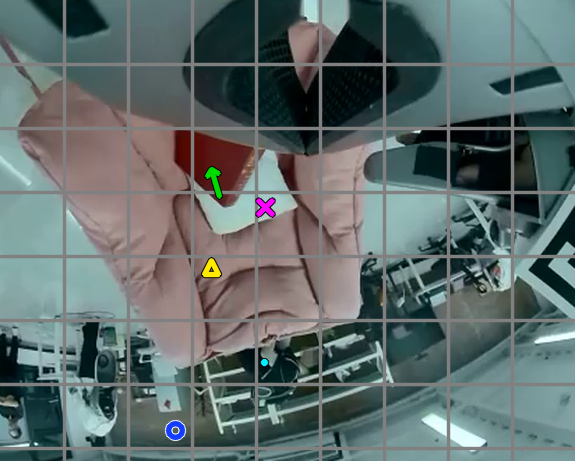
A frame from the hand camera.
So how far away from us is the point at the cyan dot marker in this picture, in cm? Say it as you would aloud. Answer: one hundred fifty-seven centimetres
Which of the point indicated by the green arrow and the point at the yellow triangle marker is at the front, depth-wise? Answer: the point indicated by the green arrow
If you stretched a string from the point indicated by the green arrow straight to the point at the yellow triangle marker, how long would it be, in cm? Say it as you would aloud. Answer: twenty-nine centimetres
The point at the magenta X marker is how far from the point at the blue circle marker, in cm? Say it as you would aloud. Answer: four hundred ninety-three centimetres
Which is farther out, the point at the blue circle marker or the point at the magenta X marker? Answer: the point at the blue circle marker
